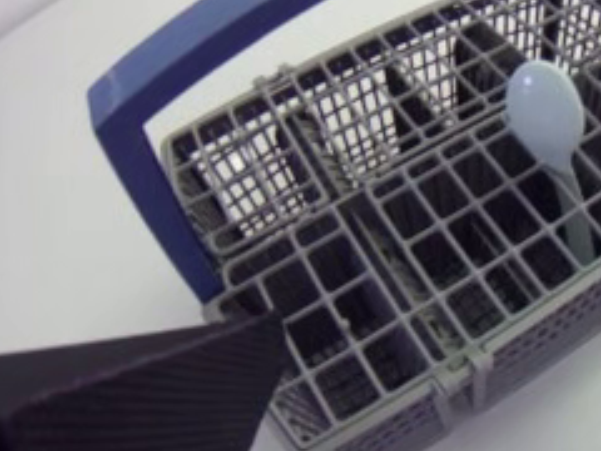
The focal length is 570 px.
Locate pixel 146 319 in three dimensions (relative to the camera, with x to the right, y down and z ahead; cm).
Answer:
(-9.8, 5.8, 34.5)

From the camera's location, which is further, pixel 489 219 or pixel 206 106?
pixel 206 106

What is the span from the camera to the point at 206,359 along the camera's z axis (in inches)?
3.33

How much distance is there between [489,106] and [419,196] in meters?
0.049

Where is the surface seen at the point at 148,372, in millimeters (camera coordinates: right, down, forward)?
(-20, 19, 71)

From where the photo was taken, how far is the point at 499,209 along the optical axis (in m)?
0.189

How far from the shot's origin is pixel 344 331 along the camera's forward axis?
0.174 metres

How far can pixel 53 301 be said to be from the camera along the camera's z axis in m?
0.372

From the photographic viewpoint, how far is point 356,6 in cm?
43.8

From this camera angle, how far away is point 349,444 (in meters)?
0.179

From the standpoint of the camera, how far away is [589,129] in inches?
7.50

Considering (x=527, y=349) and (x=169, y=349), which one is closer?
(x=169, y=349)

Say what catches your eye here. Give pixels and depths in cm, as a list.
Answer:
- basket (421,251): 18.9 cm
- spoon (547,126): 15.8 cm

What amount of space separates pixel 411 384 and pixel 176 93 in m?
0.104

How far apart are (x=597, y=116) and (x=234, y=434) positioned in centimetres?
18.5

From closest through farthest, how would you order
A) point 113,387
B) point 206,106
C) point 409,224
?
point 113,387 → point 409,224 → point 206,106

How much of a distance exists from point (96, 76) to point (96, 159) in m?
0.103

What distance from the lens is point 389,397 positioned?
0.162 meters
